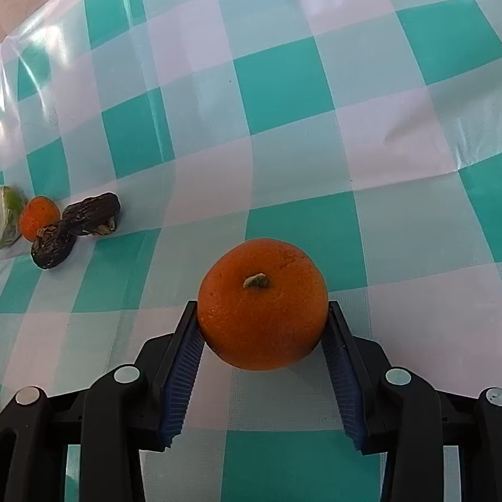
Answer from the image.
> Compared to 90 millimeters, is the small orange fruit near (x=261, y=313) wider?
no
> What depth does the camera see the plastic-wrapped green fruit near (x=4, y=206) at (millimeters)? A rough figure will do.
250
